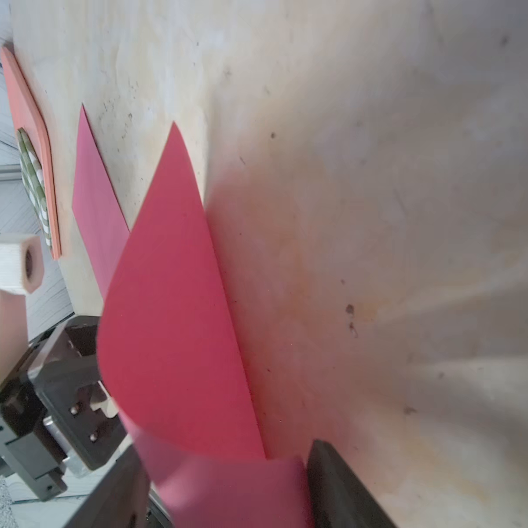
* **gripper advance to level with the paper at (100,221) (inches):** 9.9
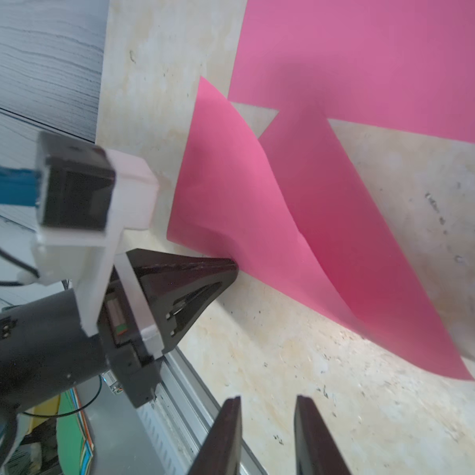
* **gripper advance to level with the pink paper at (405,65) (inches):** 4.0
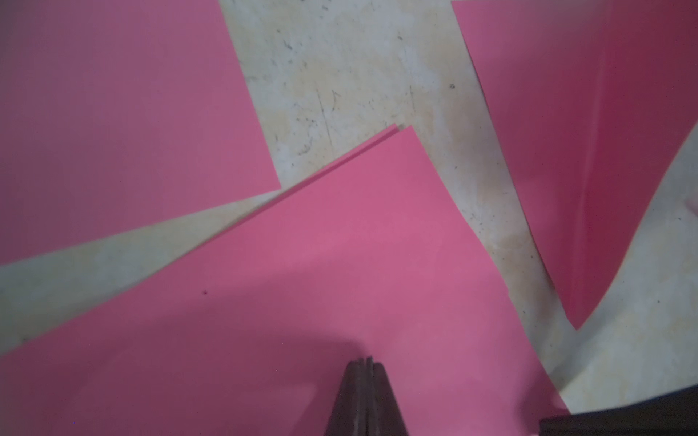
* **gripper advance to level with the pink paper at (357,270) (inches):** 0.6
